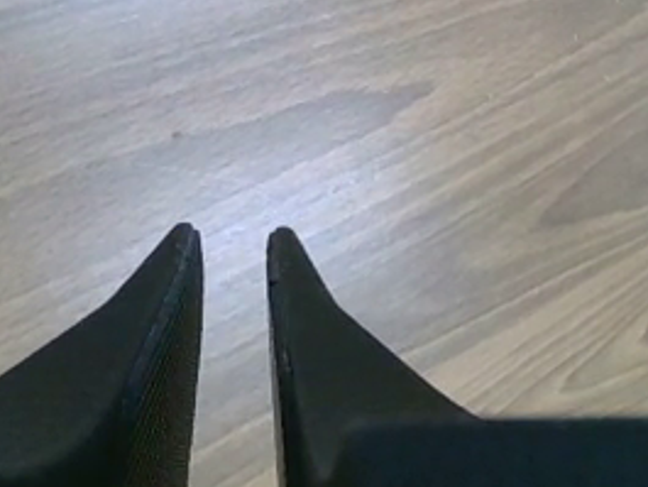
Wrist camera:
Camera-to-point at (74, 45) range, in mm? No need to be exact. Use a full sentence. The z-distance from the camera to the point at (74, 45) is 255 mm.
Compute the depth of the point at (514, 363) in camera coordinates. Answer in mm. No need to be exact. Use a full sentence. The point at (514, 363) lies at roughly 361 mm from the camera.
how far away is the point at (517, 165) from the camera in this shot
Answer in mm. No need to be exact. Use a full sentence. The distance from the camera to the point at (517, 165) comes out to 346 mm.
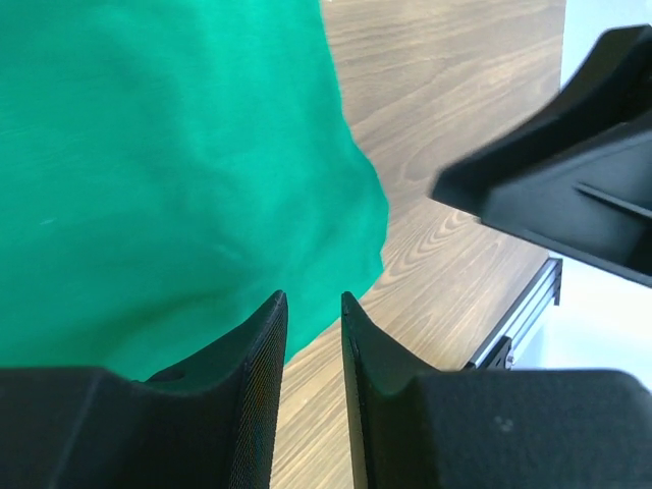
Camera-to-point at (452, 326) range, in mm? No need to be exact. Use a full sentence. The z-distance from the camera to the point at (452, 326) is 418 mm.
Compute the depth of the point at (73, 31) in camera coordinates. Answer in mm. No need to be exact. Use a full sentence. The point at (73, 31) lies at roughly 135 mm from the camera.
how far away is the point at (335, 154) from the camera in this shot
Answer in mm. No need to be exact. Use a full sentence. The distance from the camera to the point at (335, 154) comes out to 244 mm.
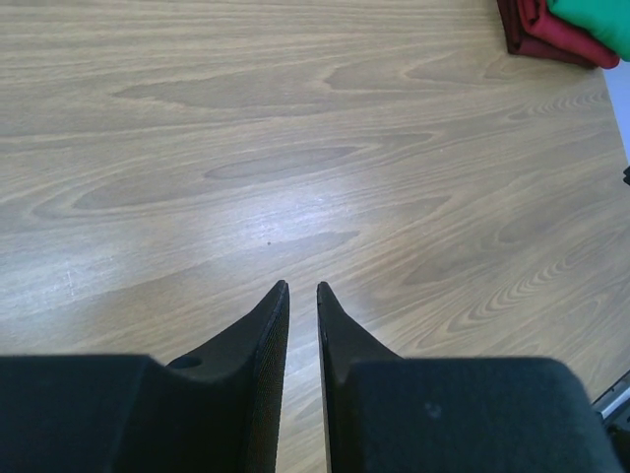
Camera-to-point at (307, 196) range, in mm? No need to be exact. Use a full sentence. The z-distance from the camera to the point at (307, 196) is 353 mm.
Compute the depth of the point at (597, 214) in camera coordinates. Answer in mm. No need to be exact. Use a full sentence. The point at (597, 214) lies at roughly 576 mm from the camera.
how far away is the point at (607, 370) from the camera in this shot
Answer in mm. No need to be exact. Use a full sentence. The distance from the camera to the point at (607, 370) comes out to 543 mm.
